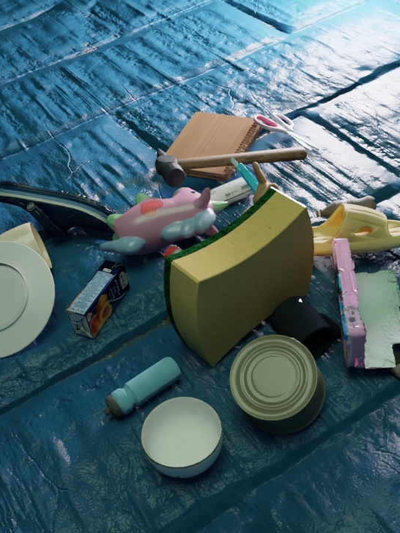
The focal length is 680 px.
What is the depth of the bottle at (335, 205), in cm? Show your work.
Edge pixels: (316, 212), (375, 201)
True span ≈ 11.2 cm
Span in pixels = √((375 − 316)² + (212 − 201)²) = 60 px
Depth = focal length × true span / span in pixels = 680 × 11.2 / 60 = 126.9 cm
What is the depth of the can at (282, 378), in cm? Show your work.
Edge pixels: (277, 334), (277, 434)
True span ≈ 14.2 cm
Span in pixels = 434 − 334 = 100 px
Depth = focal length × true span / span in pixels = 680 × 14.2 / 100 = 96.6 cm
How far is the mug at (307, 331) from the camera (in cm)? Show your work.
Edge pixels: (277, 305), (329, 348)
True span ≈ 10.5 cm
Span in pixels = √((329 − 277)² + (348 − 305)²) = 67 px
Depth = focal length × true span / span in pixels = 680 × 10.5 / 67 = 106.6 cm
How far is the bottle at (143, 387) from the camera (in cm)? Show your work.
Edge pixels: (104, 413), (177, 364)
True span ≈ 13.4 cm
Span in pixels = √((177 − 104)² + (413 − 364)²) = 88 px
Depth = focal length × true span / span in pixels = 680 × 13.4 / 88 = 103.5 cm
